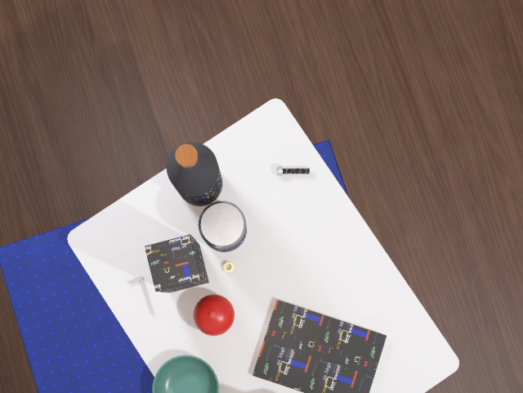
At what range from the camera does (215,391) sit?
58.42 inches

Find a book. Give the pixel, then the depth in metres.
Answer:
[318, 352], 1.497 metres

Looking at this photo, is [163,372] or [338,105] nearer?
[163,372]

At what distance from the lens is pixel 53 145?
2413mm

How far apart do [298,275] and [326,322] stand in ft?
0.292

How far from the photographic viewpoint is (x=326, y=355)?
1496 millimetres

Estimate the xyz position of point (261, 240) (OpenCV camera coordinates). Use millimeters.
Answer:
(1, 72, 1530)

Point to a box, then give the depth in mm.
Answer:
[176,264], 1307 mm

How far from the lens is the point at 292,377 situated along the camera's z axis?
1492 mm

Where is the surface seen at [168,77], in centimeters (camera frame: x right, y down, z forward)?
(-24.5, -31.4, 243.5)

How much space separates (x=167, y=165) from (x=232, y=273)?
0.261m

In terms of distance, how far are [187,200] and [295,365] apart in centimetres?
31.9

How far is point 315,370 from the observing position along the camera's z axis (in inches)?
58.81

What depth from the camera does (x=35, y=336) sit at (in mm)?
1513

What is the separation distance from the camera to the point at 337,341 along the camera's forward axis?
1.499 meters

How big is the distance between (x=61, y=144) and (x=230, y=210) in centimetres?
110.8

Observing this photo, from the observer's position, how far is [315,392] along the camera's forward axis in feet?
4.888

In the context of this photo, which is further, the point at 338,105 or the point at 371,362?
the point at 338,105
